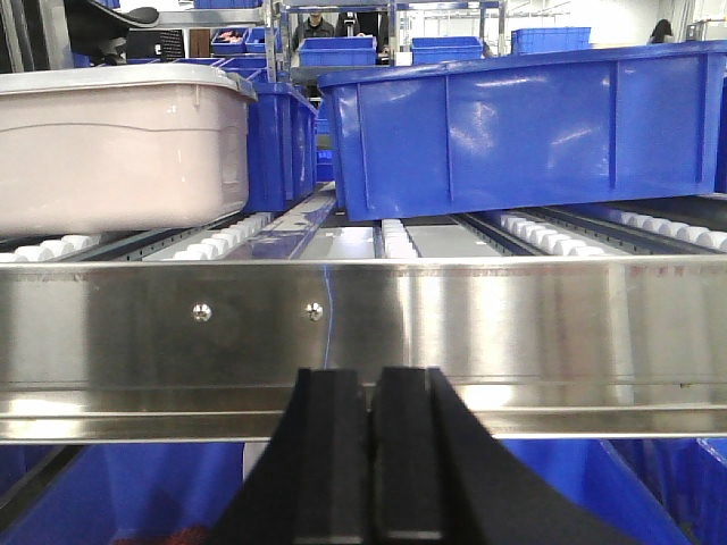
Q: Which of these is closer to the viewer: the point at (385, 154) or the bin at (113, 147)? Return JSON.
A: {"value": "bin at (113, 147)"}
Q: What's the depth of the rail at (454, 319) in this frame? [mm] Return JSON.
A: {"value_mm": 286}
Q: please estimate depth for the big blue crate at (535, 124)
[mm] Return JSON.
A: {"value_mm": 628}
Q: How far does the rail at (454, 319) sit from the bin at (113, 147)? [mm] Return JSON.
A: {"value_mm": 369}
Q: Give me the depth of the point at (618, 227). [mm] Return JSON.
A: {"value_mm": 637}
